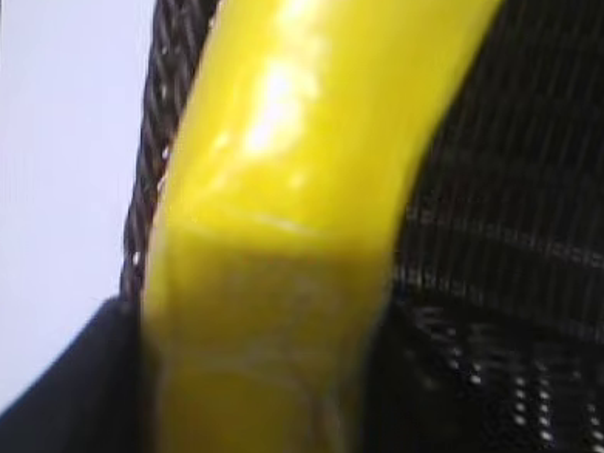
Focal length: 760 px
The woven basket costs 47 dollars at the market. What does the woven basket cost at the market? It costs 47 dollars.
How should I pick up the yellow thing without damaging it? Grip it gently, without squeezing.
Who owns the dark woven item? The photo can't tell us who owns it.
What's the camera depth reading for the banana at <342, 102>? Close to 9.0 cm.
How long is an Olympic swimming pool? An Olympic swimming pool is 50 metres long.
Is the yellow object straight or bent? It is bent, leaning over to the right towards the top.
